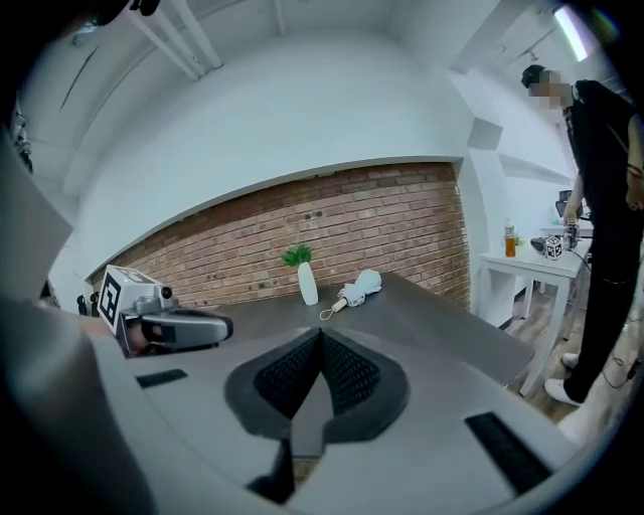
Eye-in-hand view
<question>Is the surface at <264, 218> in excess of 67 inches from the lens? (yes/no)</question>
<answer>no</answer>
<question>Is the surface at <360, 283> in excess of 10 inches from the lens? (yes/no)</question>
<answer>yes</answer>
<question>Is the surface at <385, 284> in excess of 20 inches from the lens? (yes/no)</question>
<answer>yes</answer>
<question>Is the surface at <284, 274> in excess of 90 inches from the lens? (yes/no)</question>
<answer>no</answer>
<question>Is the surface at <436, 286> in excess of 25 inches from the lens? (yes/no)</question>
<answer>yes</answer>
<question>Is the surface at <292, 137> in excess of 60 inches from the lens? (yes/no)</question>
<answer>no</answer>
